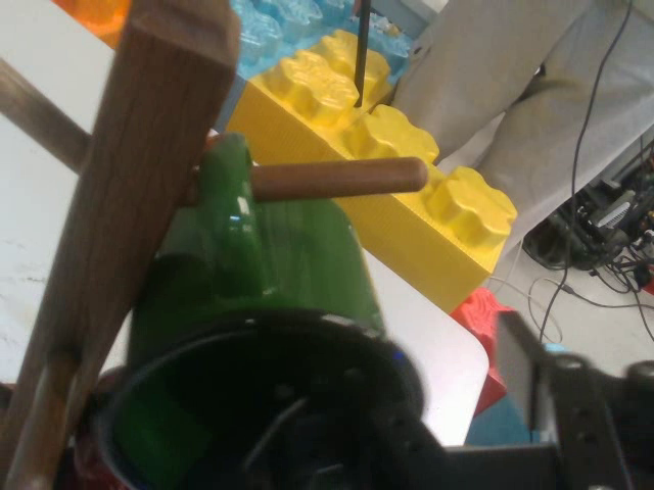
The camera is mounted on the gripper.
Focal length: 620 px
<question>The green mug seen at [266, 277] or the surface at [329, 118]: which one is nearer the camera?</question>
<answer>The green mug seen at [266, 277]</answer>
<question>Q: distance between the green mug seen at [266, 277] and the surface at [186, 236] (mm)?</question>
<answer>33 mm</answer>
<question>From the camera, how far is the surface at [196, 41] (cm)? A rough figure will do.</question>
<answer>12 cm</answer>
